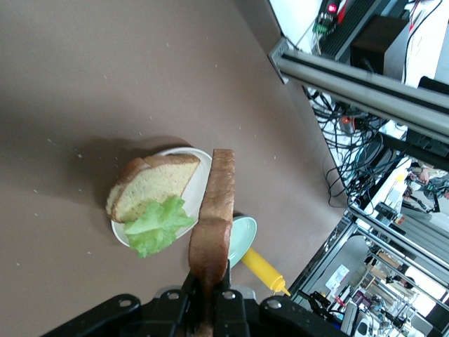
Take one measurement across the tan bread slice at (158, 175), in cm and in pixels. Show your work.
Actual span ≈ 14.9 cm
Opposite edges: (106, 204), (195, 156)
Span in pixels = √((195 − 106)² + (204 − 156)²) = 101 px
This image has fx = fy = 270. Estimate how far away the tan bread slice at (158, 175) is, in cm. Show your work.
Distance from the camera = focal length × actual span ÷ span in pixels = 270 × 14.9 ÷ 101 = 39.8 cm
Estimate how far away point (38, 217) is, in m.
0.34
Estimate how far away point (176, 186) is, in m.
0.43
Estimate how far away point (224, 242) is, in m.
0.12
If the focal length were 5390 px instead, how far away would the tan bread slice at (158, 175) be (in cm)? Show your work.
Distance from the camera = focal length × actual span ÷ span in pixels = 5390 × 14.9 ÷ 101 = 795.2 cm
